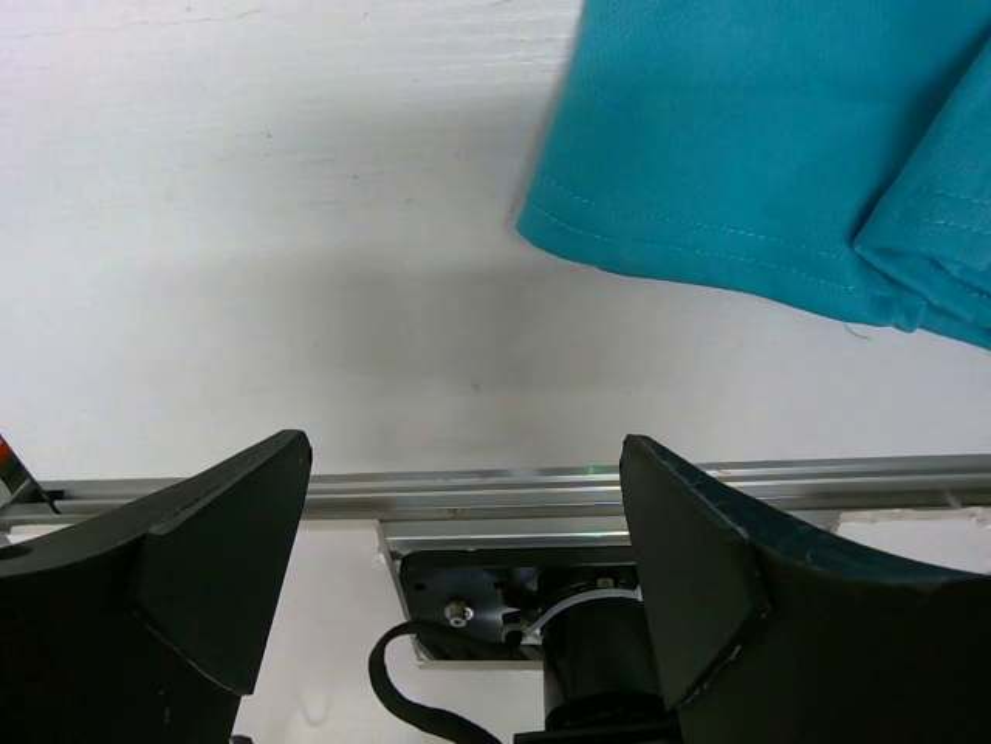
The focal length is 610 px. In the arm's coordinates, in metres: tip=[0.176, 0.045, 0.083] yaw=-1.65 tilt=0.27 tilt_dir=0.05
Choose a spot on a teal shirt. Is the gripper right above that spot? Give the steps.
Teal shirt: pixel (790, 151)
Where the gripper would land: (478, 297)
Gap right in the image ≈ 0.090 m
Gap up in the image ≈ 0.053 m
Image right, in the arm's axes = (cos(yaw), sin(yaw)) = (cos(-1.65), sin(-1.65)) = (-0.079, -0.997)
Image up, in the arm's axes = (-sin(yaw), cos(yaw)) = (0.997, -0.079)
Move = gap right · image right + gap up · image up = 0.090 · (-0.079, -0.997) + 0.053 · (0.997, -0.079) = (0.046, -0.094) m
Goal = tip + move = (0.176, 0.045) + (0.046, -0.094) = (0.222, -0.049) m
Distance to move = √(0.046² + (-0.094)²) = 0.105 m
Lined up (within 0.02 m)? 0.105 ≥ 0.02, so no
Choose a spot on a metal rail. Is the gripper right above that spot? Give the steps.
Metal rail: pixel (493, 507)
Where the gripper would land: (478, 297)
Gap right in the image ≈ 0.006 m
Gap up in the image ≈ -0.110 m
Image right, in the arm's axes = (cos(yaw), sin(yaw)) = (cos(-1.65), sin(-1.65)) = (-0.079, -0.997)
Image up, in the arm's axes = (-sin(yaw), cos(yaw)) = (0.997, -0.079)
Move = gap right · image right + gap up · image up = 0.006 · (-0.079, -0.997) + (-0.110) · (0.997, -0.079) = (-0.110, 0.003) m
Goal = tip + move = (0.176, 0.045) + (-0.110, 0.003) = (0.066, 0.048) m
Distance to move = √((-0.110)² + 0.003²) = 0.110 m
Lined up (within 0.02 m)? 0.110 ≥ 0.02, so no
